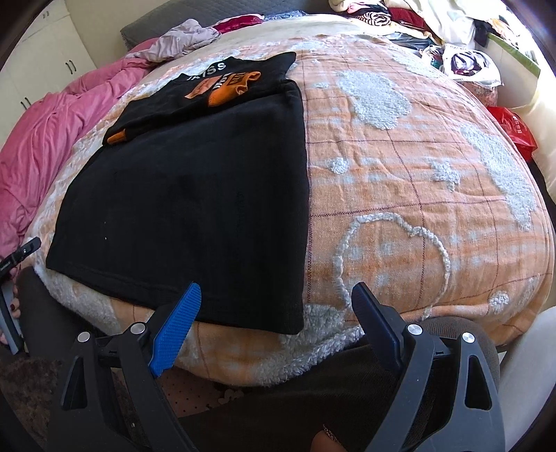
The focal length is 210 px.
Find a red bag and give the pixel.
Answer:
(514, 131)

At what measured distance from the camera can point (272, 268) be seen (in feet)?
0.43

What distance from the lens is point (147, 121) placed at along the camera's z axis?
263 mm

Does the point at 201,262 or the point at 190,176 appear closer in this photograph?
the point at 201,262

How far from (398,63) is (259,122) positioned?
33.7 centimetres

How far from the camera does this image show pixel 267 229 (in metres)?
0.14

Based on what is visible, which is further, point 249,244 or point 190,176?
point 190,176

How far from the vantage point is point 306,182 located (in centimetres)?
14.7

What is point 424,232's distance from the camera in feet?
0.39

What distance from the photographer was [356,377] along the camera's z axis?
0.295ft

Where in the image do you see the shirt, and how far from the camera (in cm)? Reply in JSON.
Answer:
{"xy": [195, 195], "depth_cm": 17.2}

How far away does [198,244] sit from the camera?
15.5 centimetres

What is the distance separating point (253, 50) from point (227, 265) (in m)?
0.62

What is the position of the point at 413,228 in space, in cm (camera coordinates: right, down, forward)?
(9.1, 0.1, 12.1)

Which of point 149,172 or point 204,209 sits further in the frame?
point 149,172

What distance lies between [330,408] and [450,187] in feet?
0.58

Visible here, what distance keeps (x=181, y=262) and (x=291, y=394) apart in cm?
12.5

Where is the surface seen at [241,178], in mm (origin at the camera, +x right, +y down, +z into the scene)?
(-28, -40, 168)

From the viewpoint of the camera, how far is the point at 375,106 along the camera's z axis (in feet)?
0.62
